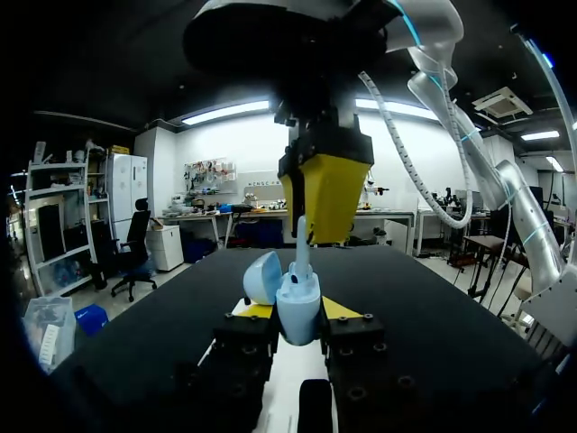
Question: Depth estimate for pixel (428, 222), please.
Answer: ~302.7 cm

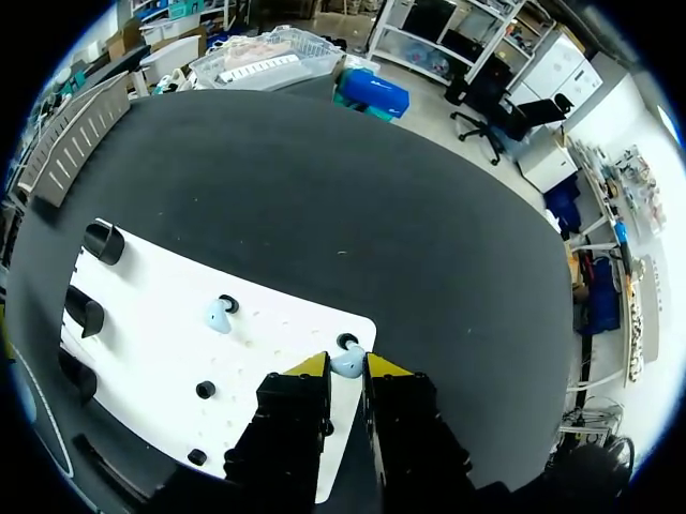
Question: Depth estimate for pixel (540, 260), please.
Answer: ~24.3 cm

